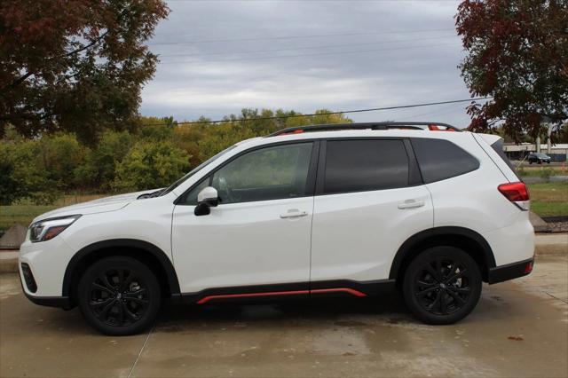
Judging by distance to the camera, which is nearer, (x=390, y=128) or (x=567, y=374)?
(x=567, y=374)

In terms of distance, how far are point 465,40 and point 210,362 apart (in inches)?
340

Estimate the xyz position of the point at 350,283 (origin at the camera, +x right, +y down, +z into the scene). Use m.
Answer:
(0.59, 0.84, 4.86)

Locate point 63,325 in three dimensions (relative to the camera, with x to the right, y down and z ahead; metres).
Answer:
(-2.14, 1.32, 5.28)

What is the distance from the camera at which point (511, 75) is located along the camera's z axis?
10336 millimetres

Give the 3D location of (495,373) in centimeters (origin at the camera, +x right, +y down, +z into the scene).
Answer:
(154, 134, 396)

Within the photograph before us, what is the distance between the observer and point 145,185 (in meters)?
51.7

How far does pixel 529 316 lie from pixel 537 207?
32.7ft

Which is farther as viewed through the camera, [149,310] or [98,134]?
[98,134]

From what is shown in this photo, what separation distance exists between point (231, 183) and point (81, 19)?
385cm

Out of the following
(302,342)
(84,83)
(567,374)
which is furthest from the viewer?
(84,83)

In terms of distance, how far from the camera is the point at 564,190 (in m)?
23.9

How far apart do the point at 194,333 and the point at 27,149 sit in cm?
889

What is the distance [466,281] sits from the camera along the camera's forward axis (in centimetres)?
502

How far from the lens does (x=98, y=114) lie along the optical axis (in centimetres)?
953

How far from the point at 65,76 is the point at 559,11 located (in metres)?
8.54

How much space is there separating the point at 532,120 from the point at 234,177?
7.43 metres

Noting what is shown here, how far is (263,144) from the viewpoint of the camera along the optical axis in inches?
198

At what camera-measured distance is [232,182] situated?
500cm

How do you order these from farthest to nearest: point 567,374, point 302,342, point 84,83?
1. point 84,83
2. point 302,342
3. point 567,374

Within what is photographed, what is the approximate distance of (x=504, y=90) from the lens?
10398 millimetres

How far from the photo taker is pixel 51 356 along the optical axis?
4453 mm
